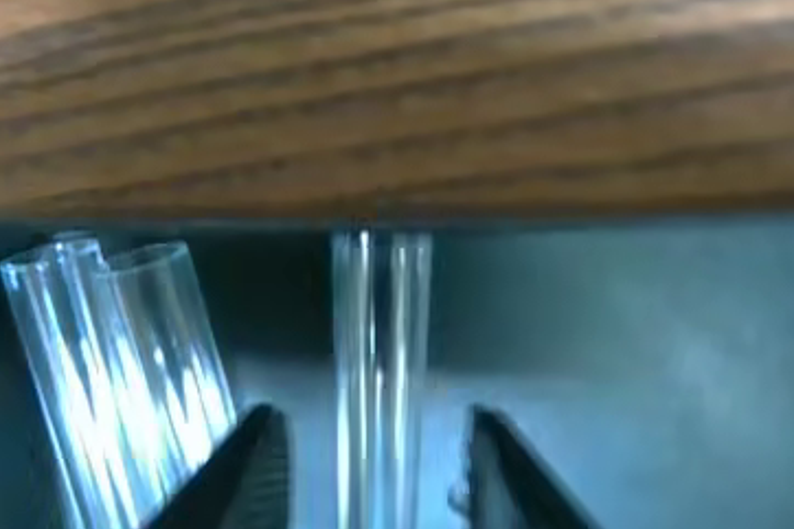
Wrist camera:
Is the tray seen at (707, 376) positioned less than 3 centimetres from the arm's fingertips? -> Nope
